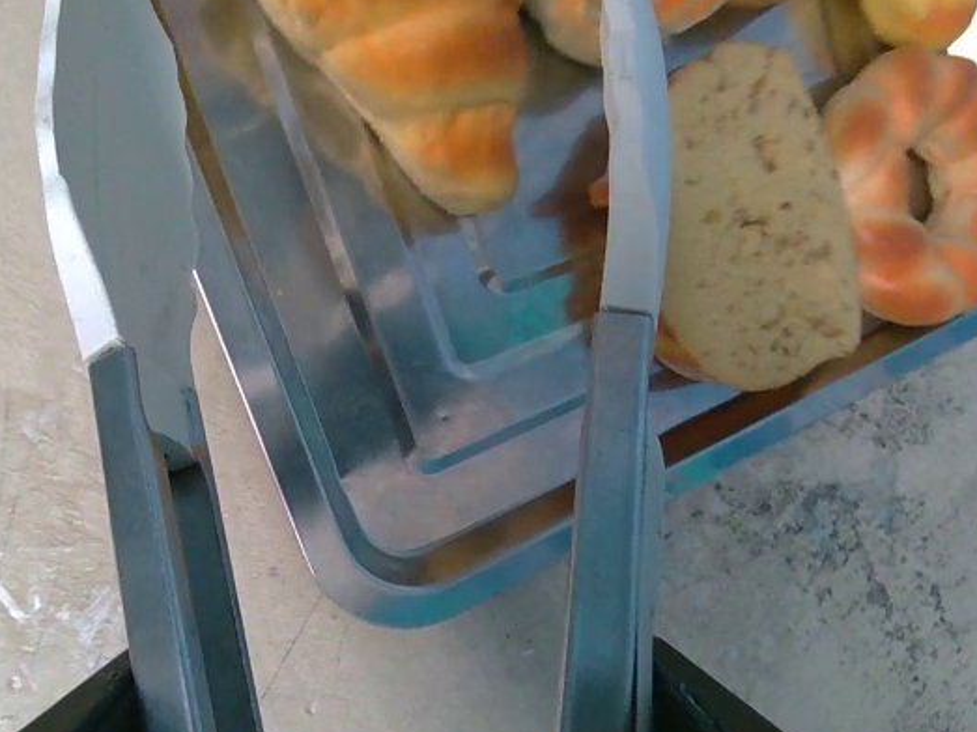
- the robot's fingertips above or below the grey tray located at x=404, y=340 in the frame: below
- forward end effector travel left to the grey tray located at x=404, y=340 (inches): 5.6
